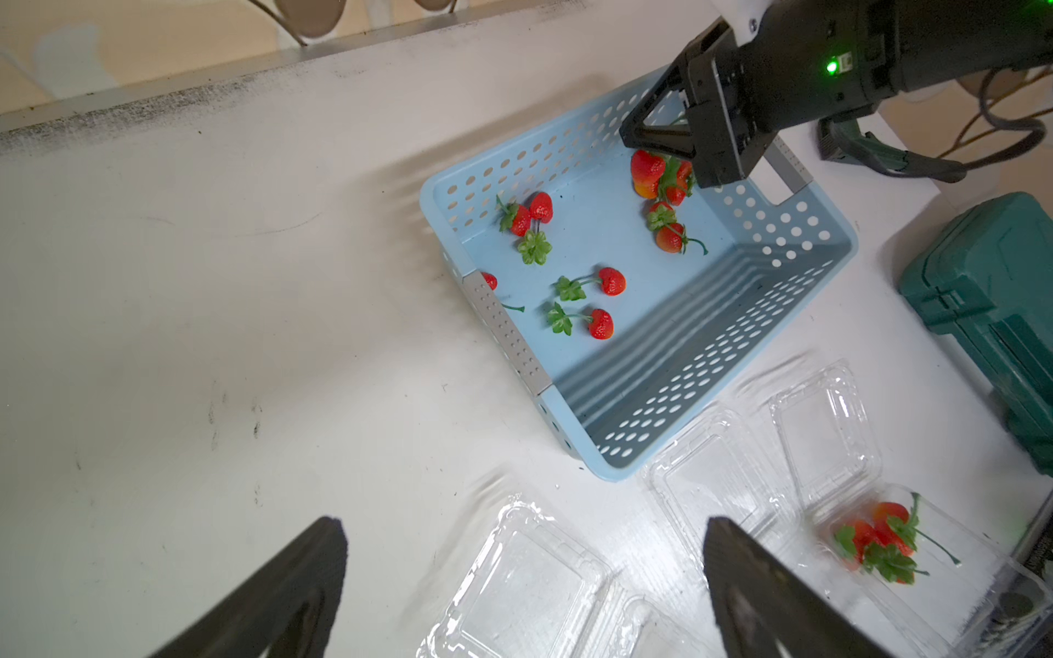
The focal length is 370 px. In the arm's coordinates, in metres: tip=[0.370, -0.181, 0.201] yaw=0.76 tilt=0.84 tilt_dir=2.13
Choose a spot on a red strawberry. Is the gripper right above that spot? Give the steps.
Red strawberry: at (543, 202)
Spot straight below the gripper: (470, 494)
Gap right in the image ≈ 0.052 m
Gap up in the image ≈ 0.224 m
Image right, in the arm's axes = (cos(yaw), sin(yaw)) = (cos(0.76), sin(0.76)) = (0.725, 0.689)
Image up, in the arm's axes = (-sin(yaw), cos(yaw)) = (-0.689, 0.725)
Move = gap right · image right + gap up · image up = 0.052 · (0.725, 0.689) + 0.224 · (-0.689, 0.725) = (-0.117, 0.198) m
Goal = tip + move = (0.370, -0.181) + (-0.117, 0.198) = (0.253, 0.017) m
Distance to move = √((-0.117)² + 0.198²) = 0.230 m
Lined up (within 0.02 m)? 0.230 ≥ 0.02, so no
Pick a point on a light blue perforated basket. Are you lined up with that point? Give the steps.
Light blue perforated basket: at (620, 391)
Spot straight below the gripper: (470, 494)
Gap right in the image ≈ 0.121 m
Gap up in the image ≈ 0.073 m
Image right, in the arm's axes = (cos(yaw), sin(yaw)) = (cos(0.76), sin(0.76)) = (0.725, 0.689)
Image up, in the arm's axes = (-sin(yaw), cos(yaw)) = (-0.689, 0.725)
Move = gap right · image right + gap up · image up = 0.121 · (0.725, 0.689) + 0.073 · (-0.689, 0.725) = (0.037, 0.136) m
Goal = tip + move = (0.370, -0.181) + (0.037, 0.136) = (0.407, -0.045) m
Distance to move = √(0.037² + 0.136²) = 0.141 m
Lined up (within 0.02 m)? 0.141 ≥ 0.02, so no
